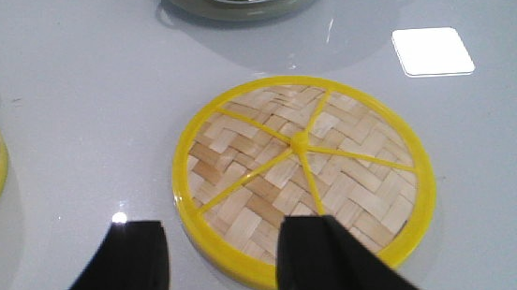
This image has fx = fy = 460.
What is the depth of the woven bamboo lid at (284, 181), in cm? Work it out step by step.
True size: about 21.8 cm
Edge pixels: (177, 205), (425, 151)
Size in pixels = sqrt((425 - 177)^2 + (205 - 151)^2) = 254 px
Distance = focal length * true size / size in pixels = 460 * 21.8 / 254 = 39.5 cm
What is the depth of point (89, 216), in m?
0.400
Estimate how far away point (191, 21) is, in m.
0.573
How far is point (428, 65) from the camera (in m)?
0.497
